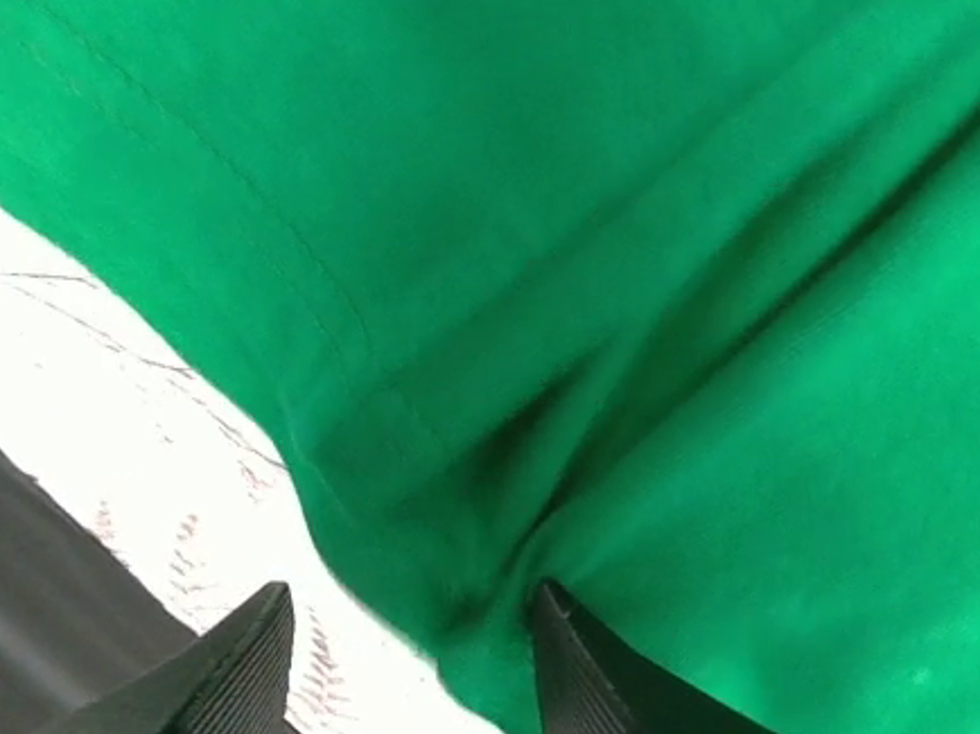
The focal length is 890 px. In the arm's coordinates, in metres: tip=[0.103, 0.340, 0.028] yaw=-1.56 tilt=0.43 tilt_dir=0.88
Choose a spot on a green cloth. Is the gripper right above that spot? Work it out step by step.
Green cloth: at (680, 274)
Going straight down, the gripper lands at: (419, 584)
Offset right in the image: about 0.034 m
Offset up in the image: about 0.058 m
Image right, in the arm's axes = (cos(yaw), sin(yaw)) = (cos(-1.56), sin(-1.56)) = (0.011, -1.000)
Image up, in the arm's axes = (-sin(yaw), cos(yaw)) = (1.000, 0.011)
Move = offset right * image right + offset up * image up = 0.034 * (0.011, -1.000) + 0.058 * (1.000, 0.011) = (0.058, -0.033) m
New position = tip + move = (0.103, 0.340) + (0.058, -0.033) = (0.161, 0.307) m
Distance to move = sqrt(0.058^2 + (-0.033)^2) = 0.067 m
Lined up (within 0.02 m)? 0.067 >= 0.02, so no
